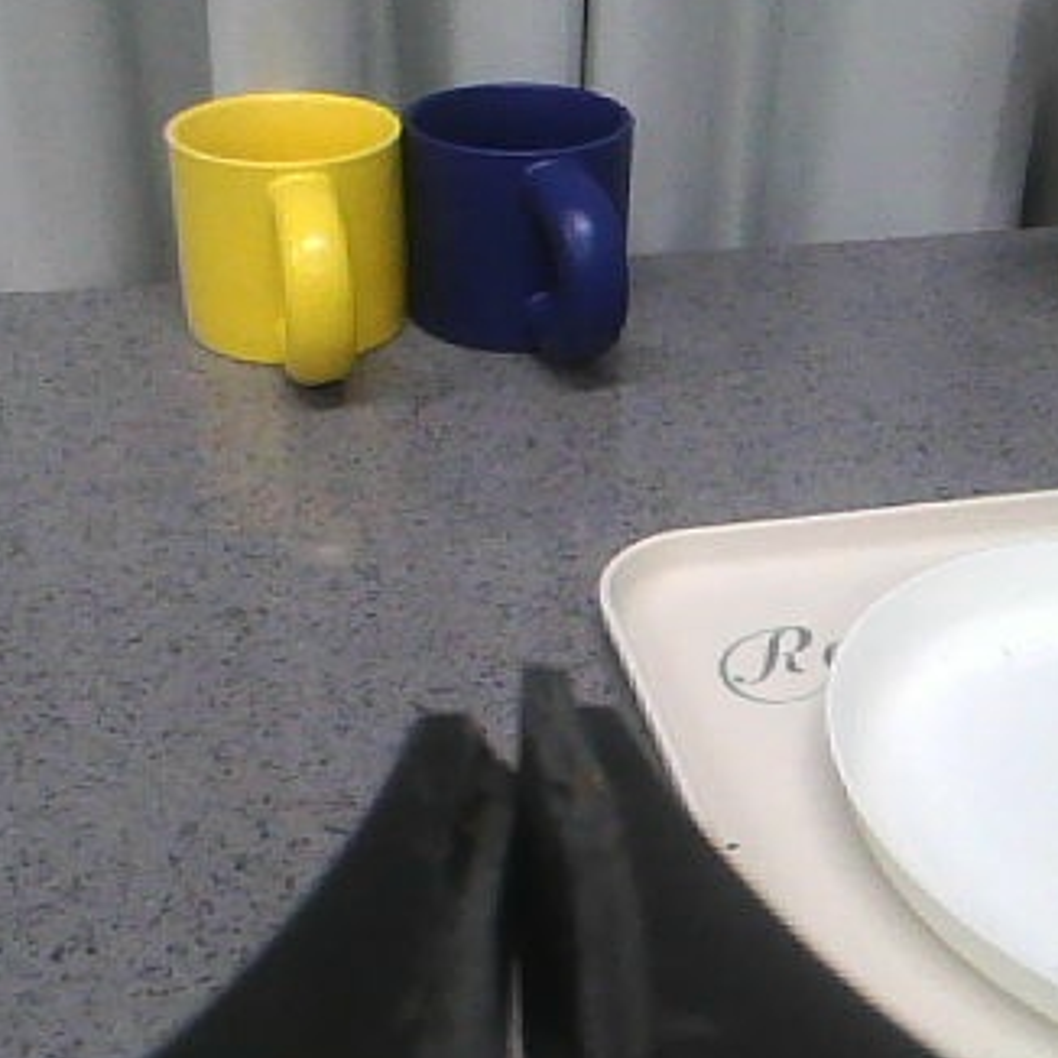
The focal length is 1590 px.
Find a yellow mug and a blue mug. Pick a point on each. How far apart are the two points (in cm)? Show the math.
Yellow mug: pixel (287, 176), depth ≈ 56.2 cm
Blue mug: pixel (517, 167), depth ≈ 57.0 cm
Gap in the image plane ≈ 8.2 cm
Depth gap = 57.0 − 56.2 = 0.8 cm
Total distance = √(gap in the image plane² + depth gap²) = √(8.2² + 0.8²) = 8.2 cm
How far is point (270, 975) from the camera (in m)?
0.082
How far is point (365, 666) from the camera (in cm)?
43.6
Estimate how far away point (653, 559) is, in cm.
47.0
